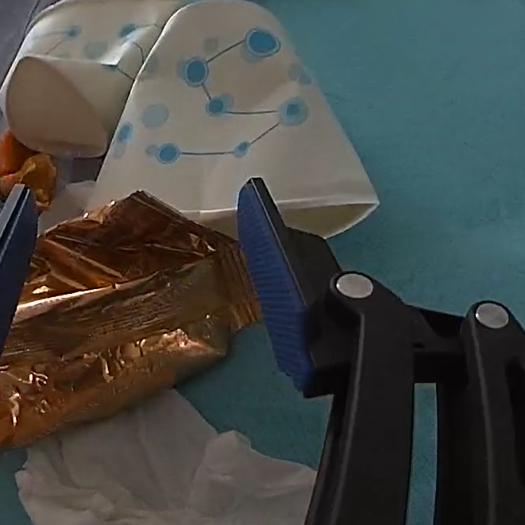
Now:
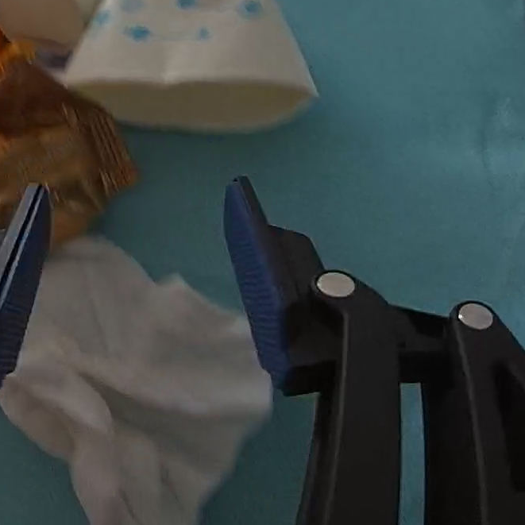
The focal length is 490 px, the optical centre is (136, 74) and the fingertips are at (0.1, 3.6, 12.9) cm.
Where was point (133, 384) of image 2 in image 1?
out of view
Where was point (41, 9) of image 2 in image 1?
[55, 113]
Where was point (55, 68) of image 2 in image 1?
[81, 183]
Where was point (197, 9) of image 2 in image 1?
[231, 116]
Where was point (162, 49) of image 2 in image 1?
[196, 172]
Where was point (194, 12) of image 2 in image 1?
[229, 121]
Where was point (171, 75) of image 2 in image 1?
[209, 206]
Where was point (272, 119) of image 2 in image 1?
[329, 236]
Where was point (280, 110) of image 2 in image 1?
[338, 225]
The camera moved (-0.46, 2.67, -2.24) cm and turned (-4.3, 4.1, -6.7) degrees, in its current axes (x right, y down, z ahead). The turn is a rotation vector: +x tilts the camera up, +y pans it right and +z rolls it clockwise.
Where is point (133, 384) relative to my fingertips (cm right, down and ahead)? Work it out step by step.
Match in image 1: out of view, so can't triangulate
Depth by eye ≈ 11.3 cm
Right of the camera ≈ -0.1 cm
Down from the camera ≈ 8.4 cm
From the fingertips = (right, down, depth) - fingertips = (-0.1, 8.4, 11.3) - (0.1, 3.6, 12.9) = (-0.2, 4.8, -1.6) cm
Is that point where the fingertips would close? no
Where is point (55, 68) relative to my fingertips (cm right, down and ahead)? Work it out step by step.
Match in image 1: (81, 183)
Lens distortion: small
Corrected for the turn = (81, 183) rotated by (4.3, -4.1, 6.7) degrees = (36, 137)
Parallax in y = 137 - 68 = 69 px
Pixels from centre = 137 - 74 = 63 px
Depth = (focal length × move down - pixels from centre × move ahead) / parallax = (490 × 2.67 - 63 × (-2.24)) / 69 = (1308.3 - (-141.12)) / 69 = 1449.42 / 69 = 21.0 cm
Right of the camera = (x - centre x) × depth / focal length = (55 - 136) × 21.0 / 490 = -3.5 cm
Down from the camera = (y - centre y) × depth / focal length = (68 - 74) × 21.0 / 490 = -0.3 cm
From the fingertips = (right, down, depth) - fingertips = (-3.5, -0.3, 21.0) - (0.1, 3.6, 12.9) = (-3.6, -3.9, 8.1) cm
Is that point where the fingertips would close? no
